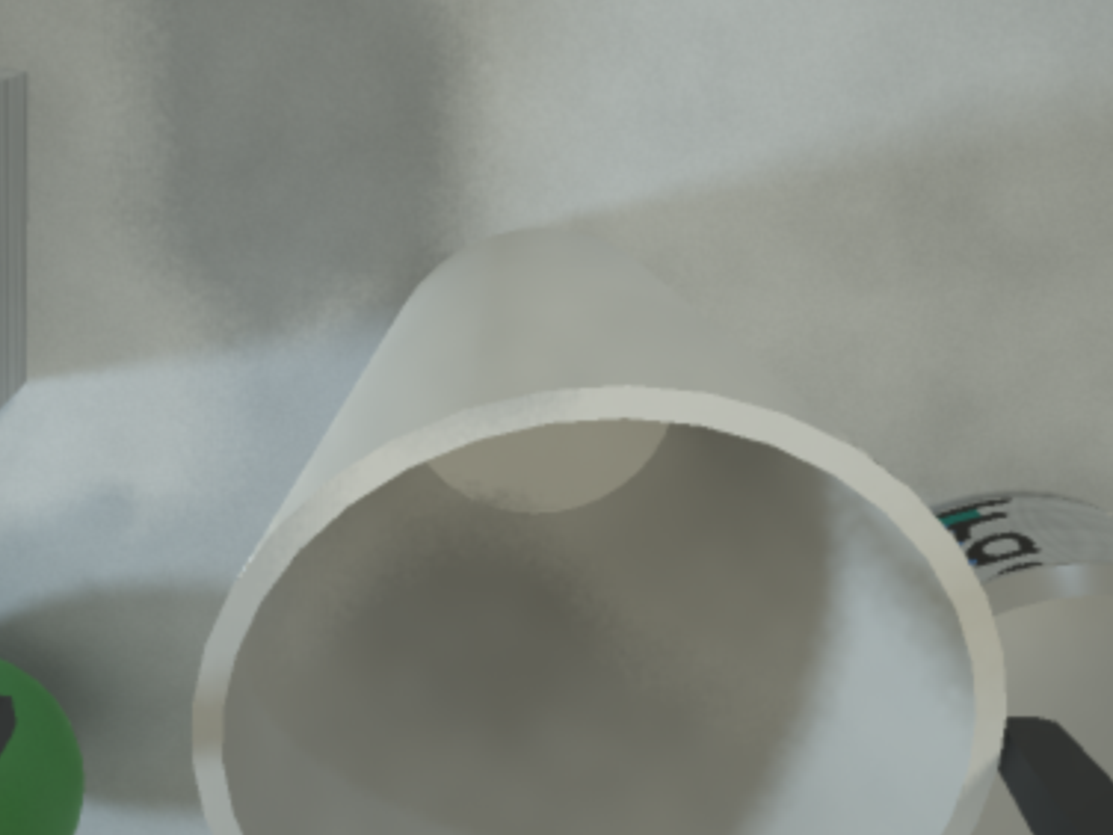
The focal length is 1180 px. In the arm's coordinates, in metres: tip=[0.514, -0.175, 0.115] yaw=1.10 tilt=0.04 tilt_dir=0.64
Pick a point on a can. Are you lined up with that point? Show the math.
Can: pixel (1108, 682)
Where the gripper would land: (484, 384)
Offset right in the picture: about 0.111 m
Offset up in the picture: about -0.044 m
Picture right, in the arm's axes = (cos(yaw), sin(yaw)) = (cos(1.10), sin(1.10)) = (0.454, 0.891)
Picture up, in the arm's axes = (-sin(yaw), cos(yaw)) = (-0.891, 0.454)
Move = offset right * picture right + offset up * picture up = 0.111 * (0.454, 0.891) + (-0.044) * (-0.891, 0.454) = (0.090, 0.079) m
New position = tip + move = (0.514, -0.175) + (0.090, 0.079) = (0.604, -0.096) m
Length of the move = sqrt(0.090^2 + 0.079^2) = 0.120 m
Lined up (within 0.02 m)? 0.120 >= 0.02, so no
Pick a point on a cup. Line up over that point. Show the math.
Cup: pixel (590, 670)
Where the gripper would land: (484, 384)
Offset right in the picture: about 0.017 m
Offset up in the picture: about -0.031 m
Picture right, in the arm's axes = (cos(yaw), sin(yaw)) = (cos(1.10), sin(1.10)) = (0.454, 0.891)
Picture up, in the arm's axes = (-sin(yaw), cos(yaw)) = (-0.891, 0.454)
Move = offset right * picture right + offset up * picture up = 0.017 * (0.454, 0.891) + (-0.031) * (-0.891, 0.454) = (0.035, 0.001) m
New position = tip + move = (0.514, -0.175) + (0.035, 0.001) = (0.549, -0.174) m
Length of the move = sqrt(0.035^2 + 0.001^2) = 0.035 m
Lined up before moving (within 0.02 m)? 0.035 >= 0.02, so no
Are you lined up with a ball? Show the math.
Ball: pixel (4, 815)
Where the gripper would land: (484, 384)
Offset right in the picture: about -0.085 m
Offset up in the picture: about -0.067 m
Picture right, in the arm's axes = (cos(yaw), sin(yaw)) = (cos(1.10), sin(1.10)) = (0.454, 0.891)
Picture up, in the arm's axes = (-sin(yaw), cos(yaw)) = (-0.891, 0.454)
Move = offset right * picture right + offset up * picture up = -0.085 * (0.454, 0.891) + (-0.067) * (-0.891, 0.454) = (0.021, -0.106) m
New position = tip + move = (0.514, -0.175) + (0.021, -0.106) = (0.535, -0.281) m
Length of the move = sqrt(0.021^2 + (-0.106)^2) = 0.108 m
Lined up (within 0.02 m)? 0.108 >= 0.02, so no
